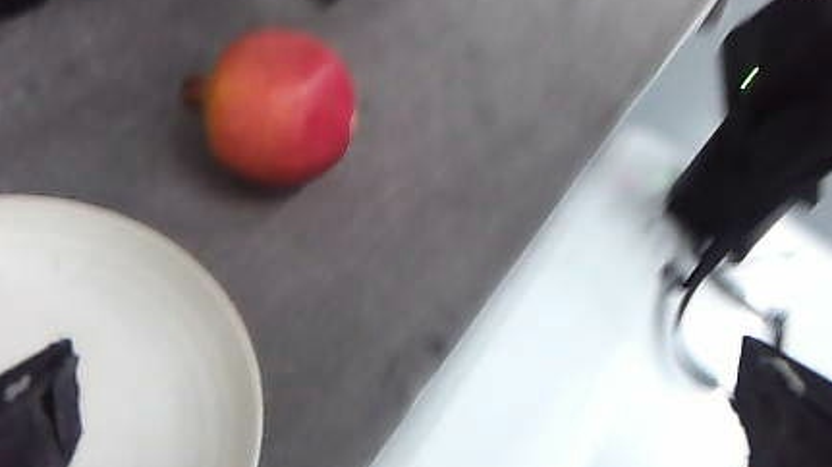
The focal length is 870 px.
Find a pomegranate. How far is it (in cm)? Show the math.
Location: (275, 99)
Edge pixels: (206, 142), (348, 71)
Apparent size = sqrt((348 - 206)^2 + (142 - 71)^2) = 159 px
True size: about 8.1 cm
Depth = focal length * true size / apparent size = 870 * 8.1 / 159 = 44.3 cm
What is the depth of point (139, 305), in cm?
40.0
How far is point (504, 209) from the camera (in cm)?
51.5
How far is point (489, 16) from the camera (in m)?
0.634
